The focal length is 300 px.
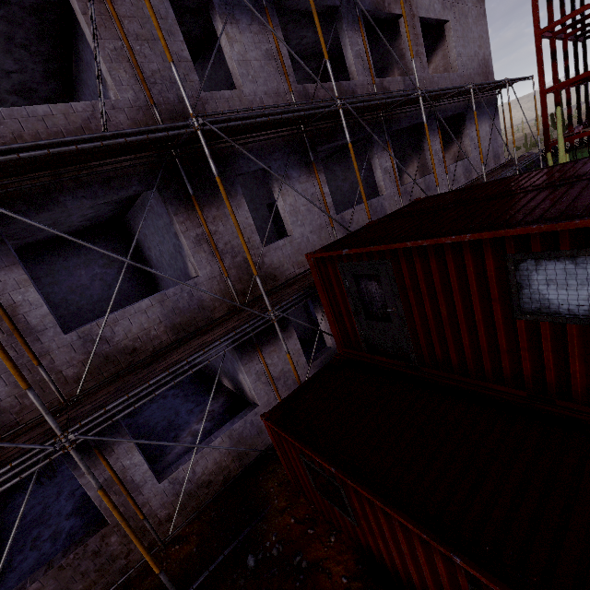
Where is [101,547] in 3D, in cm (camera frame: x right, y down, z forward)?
(-406, 530, 620)

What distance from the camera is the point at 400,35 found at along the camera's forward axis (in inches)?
496

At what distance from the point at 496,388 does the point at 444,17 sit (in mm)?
17311

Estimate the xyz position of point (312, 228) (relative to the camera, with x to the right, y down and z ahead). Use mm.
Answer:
(569, -2117, 9344)

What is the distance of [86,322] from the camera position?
12477mm

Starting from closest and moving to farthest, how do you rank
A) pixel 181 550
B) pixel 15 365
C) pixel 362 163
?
pixel 15 365 < pixel 181 550 < pixel 362 163

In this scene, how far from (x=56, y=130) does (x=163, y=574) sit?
8.39m

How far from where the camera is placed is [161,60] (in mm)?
6602

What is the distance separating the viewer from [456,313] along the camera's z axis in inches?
181

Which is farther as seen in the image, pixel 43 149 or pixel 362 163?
pixel 362 163

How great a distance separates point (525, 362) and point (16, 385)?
27.5ft

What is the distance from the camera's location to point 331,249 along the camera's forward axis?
6461 mm

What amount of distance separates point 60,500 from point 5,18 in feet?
41.9

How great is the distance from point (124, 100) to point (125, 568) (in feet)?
33.2

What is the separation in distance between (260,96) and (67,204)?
5.59 metres

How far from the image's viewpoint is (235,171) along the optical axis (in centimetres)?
773

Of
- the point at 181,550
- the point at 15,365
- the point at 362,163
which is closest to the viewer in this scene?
the point at 15,365

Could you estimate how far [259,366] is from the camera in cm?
834

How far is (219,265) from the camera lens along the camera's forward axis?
24.8 ft

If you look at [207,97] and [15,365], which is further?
[207,97]

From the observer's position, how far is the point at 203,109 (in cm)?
718

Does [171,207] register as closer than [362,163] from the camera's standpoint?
Yes

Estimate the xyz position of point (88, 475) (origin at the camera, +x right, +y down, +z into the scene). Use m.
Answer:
(-3.18, 2.79, 4.56)
